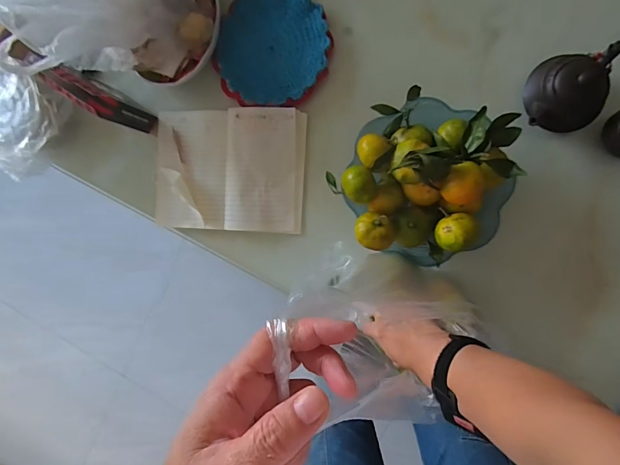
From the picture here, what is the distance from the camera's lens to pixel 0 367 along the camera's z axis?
1.331m

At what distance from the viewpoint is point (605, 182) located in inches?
22.54

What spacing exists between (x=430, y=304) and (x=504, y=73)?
0.372 metres

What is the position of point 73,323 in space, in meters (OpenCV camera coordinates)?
(-0.791, 0.305, 1.313)

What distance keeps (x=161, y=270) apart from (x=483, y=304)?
971 mm

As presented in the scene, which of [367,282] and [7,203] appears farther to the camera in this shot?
[7,203]

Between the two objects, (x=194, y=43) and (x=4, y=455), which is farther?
(x=4, y=455)

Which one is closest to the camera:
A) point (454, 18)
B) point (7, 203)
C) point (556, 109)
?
point (556, 109)

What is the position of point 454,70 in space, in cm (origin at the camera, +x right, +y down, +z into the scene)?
(22.3, -25.1, 61.0)

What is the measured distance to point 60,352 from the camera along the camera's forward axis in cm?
132.1

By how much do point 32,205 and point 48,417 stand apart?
71.5 cm

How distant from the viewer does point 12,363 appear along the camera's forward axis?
4.374ft

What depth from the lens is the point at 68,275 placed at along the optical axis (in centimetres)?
128.5

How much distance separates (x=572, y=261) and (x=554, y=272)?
2.9cm

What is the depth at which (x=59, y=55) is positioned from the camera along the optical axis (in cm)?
51.2

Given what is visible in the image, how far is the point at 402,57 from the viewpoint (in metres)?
0.621

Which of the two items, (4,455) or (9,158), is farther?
(4,455)

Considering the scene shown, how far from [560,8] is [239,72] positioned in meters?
0.481

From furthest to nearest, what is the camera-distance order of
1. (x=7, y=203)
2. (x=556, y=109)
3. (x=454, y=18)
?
(x=7, y=203) → (x=454, y=18) → (x=556, y=109)

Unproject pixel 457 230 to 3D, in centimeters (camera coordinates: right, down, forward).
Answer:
(19.0, -0.2, 50.3)

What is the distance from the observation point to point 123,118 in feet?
1.961

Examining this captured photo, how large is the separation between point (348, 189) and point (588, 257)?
383 mm

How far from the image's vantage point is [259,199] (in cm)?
63.8
